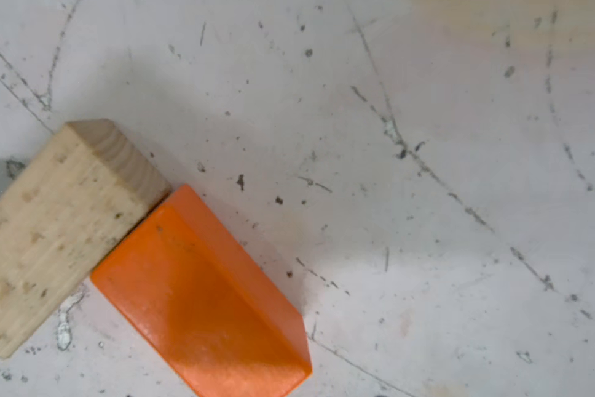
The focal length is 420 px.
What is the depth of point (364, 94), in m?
0.129
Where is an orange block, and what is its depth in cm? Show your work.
Position in the image: (177, 277)
Edge pixels: (136, 228), (284, 396)
Span in pixels = √((284 − 136)² + (396 − 228)²) = 224 px
Physical span ≈ 5.9 cm
Distance from the camera = focal length × physical span / span in pixels = 420 × 5.9 / 224 = 11.1 cm
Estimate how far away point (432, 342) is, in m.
0.143
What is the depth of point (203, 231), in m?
0.117
